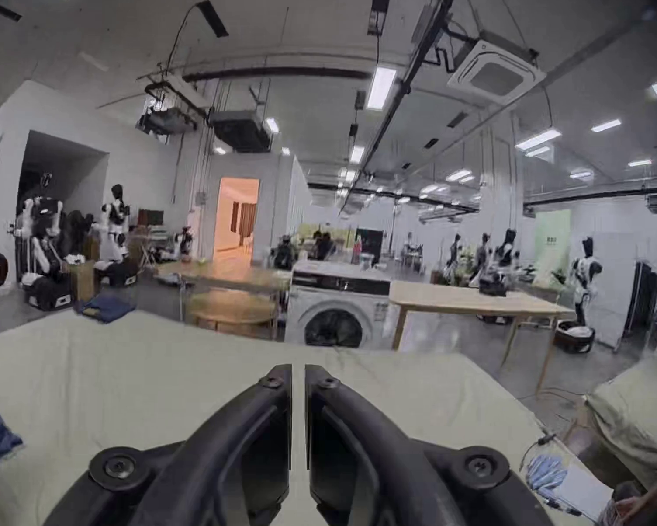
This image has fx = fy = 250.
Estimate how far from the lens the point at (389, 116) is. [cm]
About 454.2 cm from the camera.
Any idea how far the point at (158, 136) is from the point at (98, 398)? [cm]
They're about 689.0 cm apart.
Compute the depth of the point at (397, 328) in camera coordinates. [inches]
Roughly 58.4 in.
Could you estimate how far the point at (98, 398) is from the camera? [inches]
Somewhere near 15.2 in.
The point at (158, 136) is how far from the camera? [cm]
Roughly 485.2 cm.
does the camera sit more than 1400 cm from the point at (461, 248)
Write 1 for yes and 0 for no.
0
